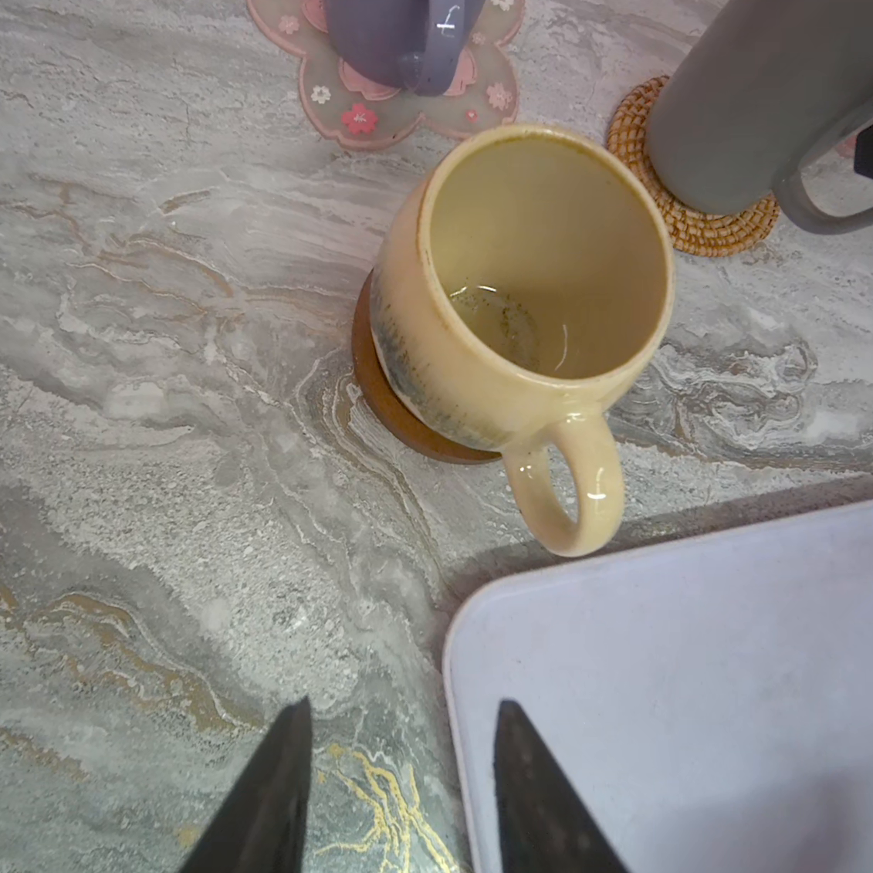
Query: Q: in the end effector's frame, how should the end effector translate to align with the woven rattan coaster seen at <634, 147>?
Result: 0.129 m to the right / 0.090 m up
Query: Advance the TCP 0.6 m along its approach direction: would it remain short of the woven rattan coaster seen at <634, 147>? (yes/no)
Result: no
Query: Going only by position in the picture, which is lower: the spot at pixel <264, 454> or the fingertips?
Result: the fingertips
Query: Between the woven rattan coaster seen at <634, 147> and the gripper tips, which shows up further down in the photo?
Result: the gripper tips
